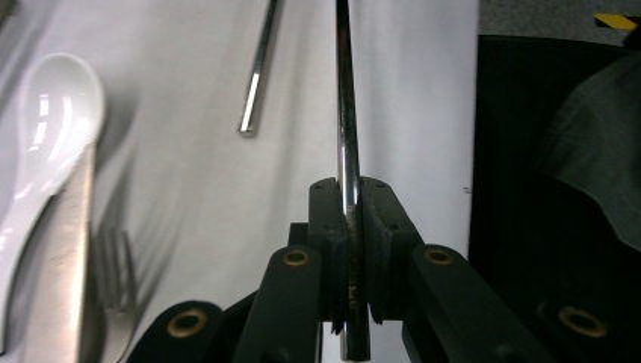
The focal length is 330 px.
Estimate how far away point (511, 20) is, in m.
0.914
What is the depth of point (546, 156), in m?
0.212
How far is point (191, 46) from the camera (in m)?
0.180
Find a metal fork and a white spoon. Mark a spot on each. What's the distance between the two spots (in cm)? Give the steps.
Metal fork: pixel (114, 260), depth ≈ 14.7 cm
White spoon: pixel (62, 94), depth ≈ 15.5 cm
Offset across the image ≈ 8.3 cm
Depth offset = 15.5 − 14.7 = 0.8 cm
Distance = √(offset across the image² + depth offset²) = √(8.3² + 0.8²) = 8.3 cm
